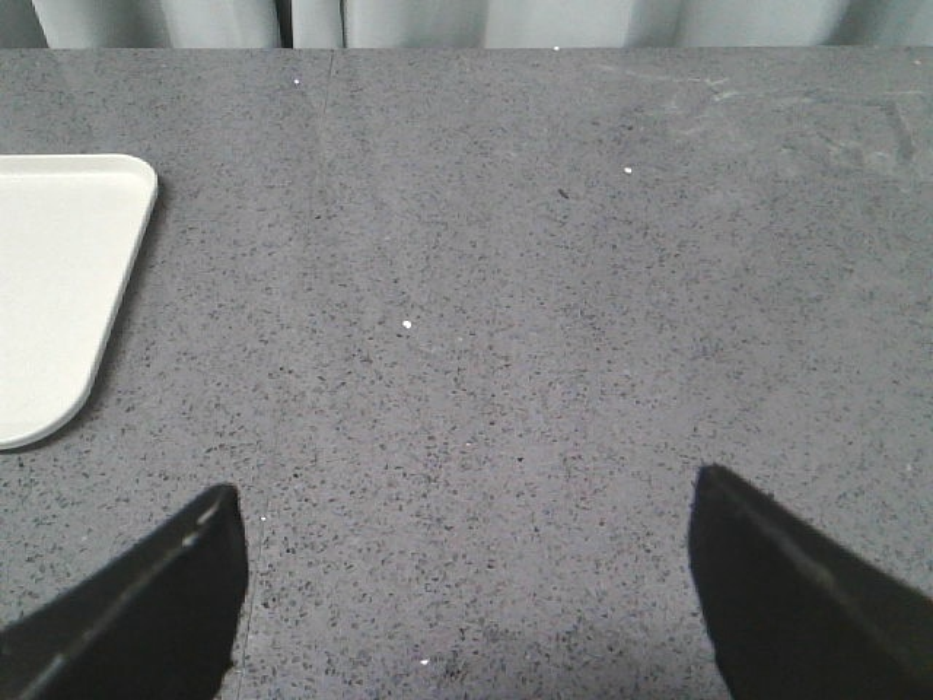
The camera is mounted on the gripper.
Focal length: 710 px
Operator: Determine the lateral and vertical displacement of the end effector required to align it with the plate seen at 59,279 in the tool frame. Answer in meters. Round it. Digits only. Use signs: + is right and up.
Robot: -0.23, -0.04
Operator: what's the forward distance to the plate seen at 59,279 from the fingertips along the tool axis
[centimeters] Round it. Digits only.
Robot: 30
